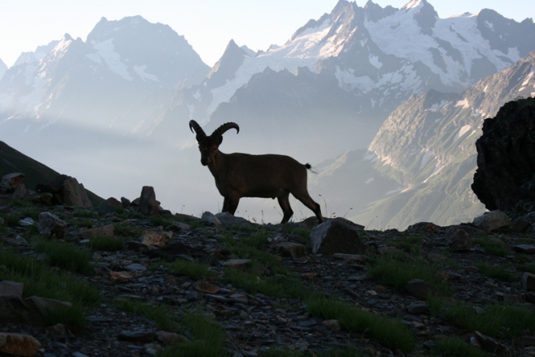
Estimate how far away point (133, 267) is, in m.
14.35
